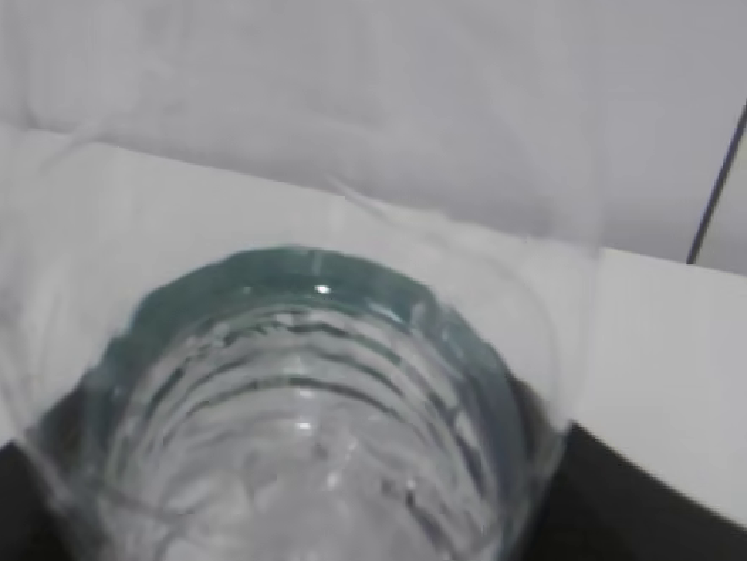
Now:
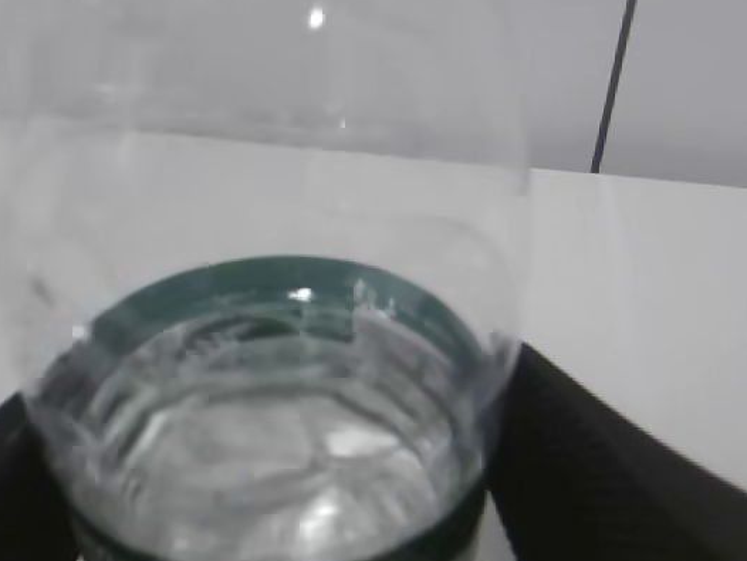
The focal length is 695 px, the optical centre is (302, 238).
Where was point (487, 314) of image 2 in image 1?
[579, 412]
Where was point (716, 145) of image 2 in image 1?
out of view
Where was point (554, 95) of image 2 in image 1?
[657, 186]
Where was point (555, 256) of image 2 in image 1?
[648, 356]
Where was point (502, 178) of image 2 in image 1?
[598, 262]
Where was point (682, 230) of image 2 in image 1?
out of view
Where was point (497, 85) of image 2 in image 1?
[601, 173]
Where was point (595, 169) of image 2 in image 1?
[691, 261]
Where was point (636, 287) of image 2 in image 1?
[725, 399]
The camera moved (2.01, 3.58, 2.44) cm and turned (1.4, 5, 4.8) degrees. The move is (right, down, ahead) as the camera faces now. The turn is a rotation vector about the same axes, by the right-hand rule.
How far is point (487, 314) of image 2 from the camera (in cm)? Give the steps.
Same point in image 1: (579, 412)
Lens distortion: small
With the camera's turn undone = (579, 412) rotated by (-1.4, -5, -4.8) degrees = (526, 404)
Disparity in y = 404 − 314 = 90 px
Pixels from centre = 404 − 238 = 166 px
Depth = (focal length × move down − pixels from centre × move ahead) / disparity = (695 × 3.58 − 166 × 2.44) / 90 = (2488.1 − 405.04) / 90 = 2083.06 / 90 = 23.1 cm
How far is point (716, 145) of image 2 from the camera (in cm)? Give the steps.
Same point in image 1: out of view, so can't triangulate
Depth ≈ 30.8 cm
